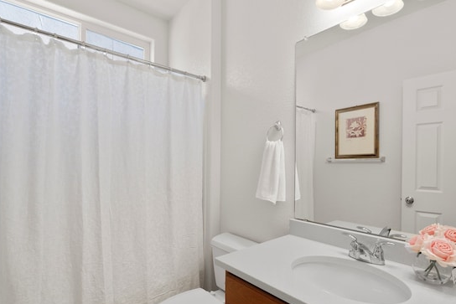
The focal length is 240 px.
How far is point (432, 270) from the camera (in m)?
0.843
